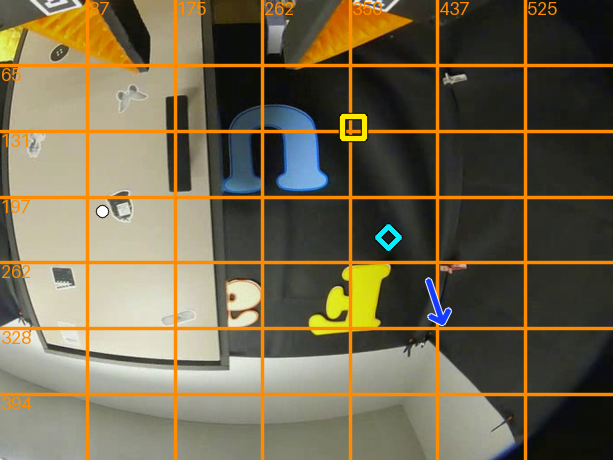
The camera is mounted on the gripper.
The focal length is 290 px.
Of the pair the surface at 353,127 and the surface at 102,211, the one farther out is the surface at 353,127.
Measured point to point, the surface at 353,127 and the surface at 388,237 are 43.2 cm apart.
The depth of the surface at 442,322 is 101.7 cm.
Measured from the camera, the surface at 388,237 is 98.3 cm away.
